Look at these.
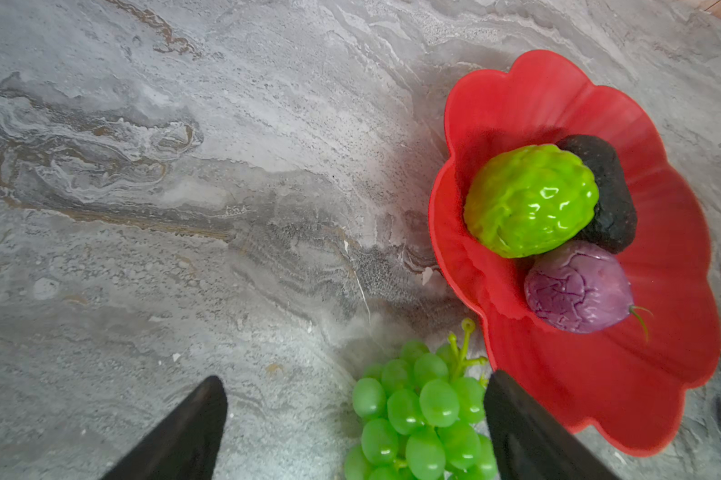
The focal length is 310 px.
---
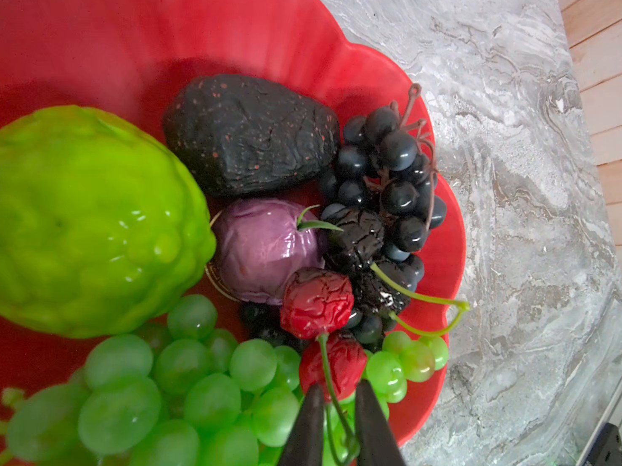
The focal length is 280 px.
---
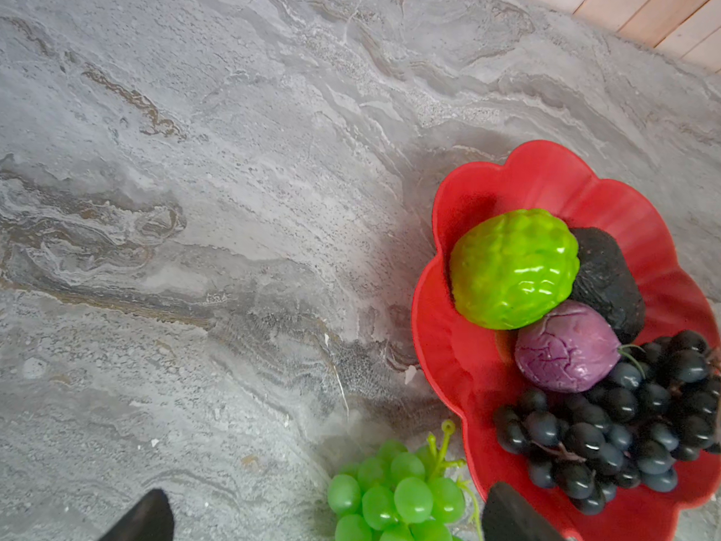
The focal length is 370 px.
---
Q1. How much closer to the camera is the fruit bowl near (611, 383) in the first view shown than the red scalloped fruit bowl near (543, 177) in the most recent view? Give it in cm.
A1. 6.9

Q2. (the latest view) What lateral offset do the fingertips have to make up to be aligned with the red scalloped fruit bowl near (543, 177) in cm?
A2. right 16.4

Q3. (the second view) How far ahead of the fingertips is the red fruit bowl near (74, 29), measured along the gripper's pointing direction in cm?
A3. 6.4

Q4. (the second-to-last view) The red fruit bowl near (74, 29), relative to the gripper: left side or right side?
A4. left

